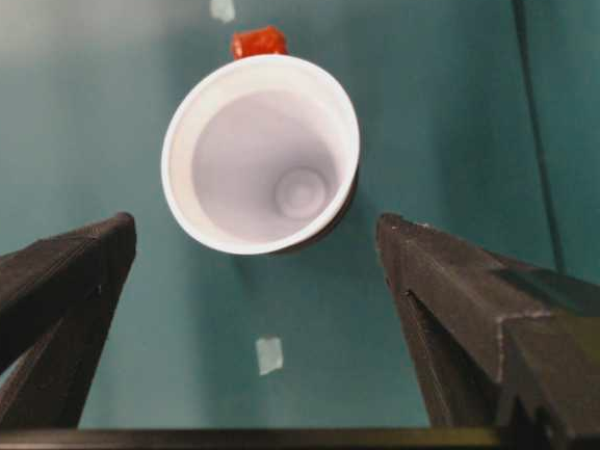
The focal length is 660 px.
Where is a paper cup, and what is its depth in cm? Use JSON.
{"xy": [262, 154], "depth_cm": 29.9}
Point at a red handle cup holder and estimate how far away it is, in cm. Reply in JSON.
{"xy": [259, 42], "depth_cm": 26.8}
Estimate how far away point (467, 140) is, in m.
0.327
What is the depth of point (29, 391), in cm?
9.0
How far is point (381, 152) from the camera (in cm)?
32.8
